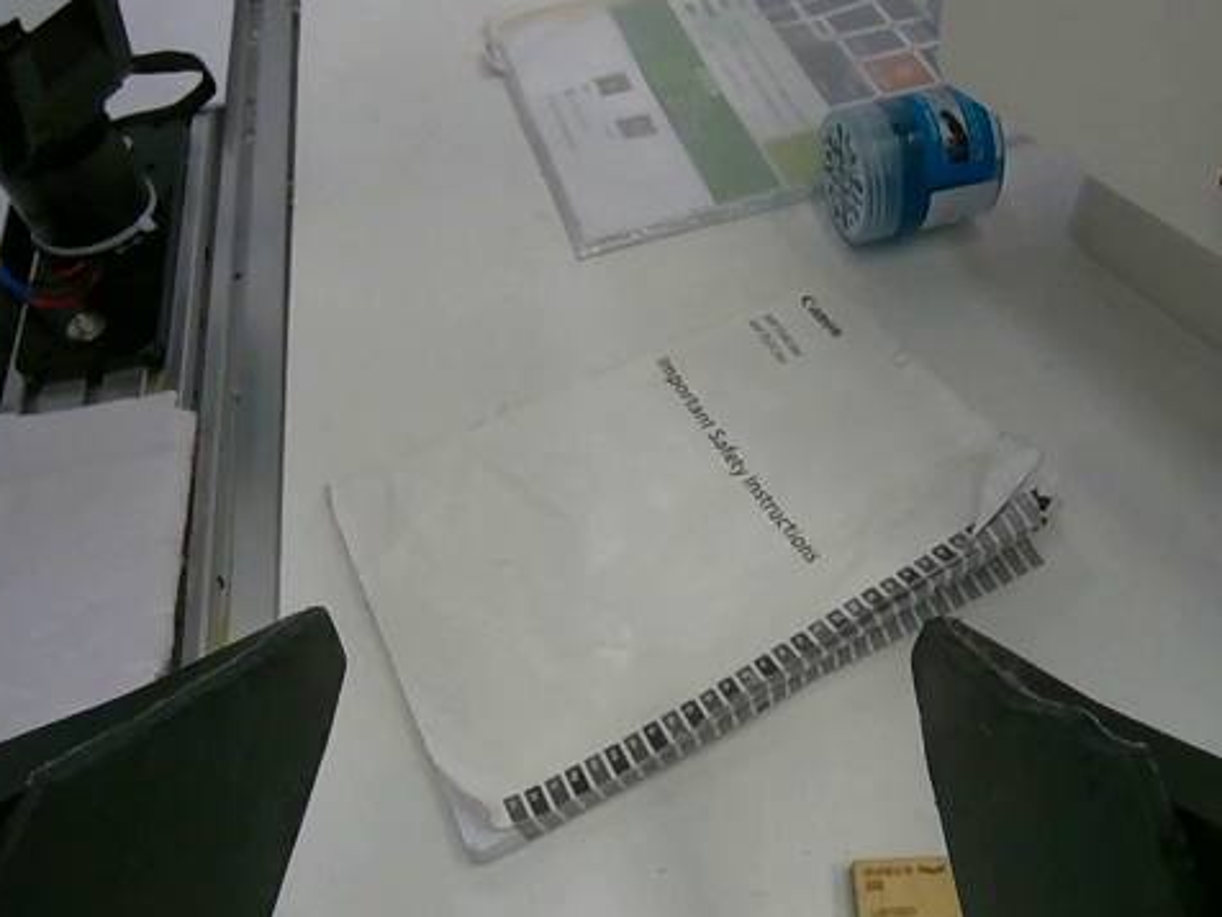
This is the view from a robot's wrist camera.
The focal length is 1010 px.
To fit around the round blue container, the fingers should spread 61 mm.
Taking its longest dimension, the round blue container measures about 86 mm.
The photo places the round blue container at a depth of 463 mm.
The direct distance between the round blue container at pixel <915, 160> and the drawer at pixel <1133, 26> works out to 196 mm.
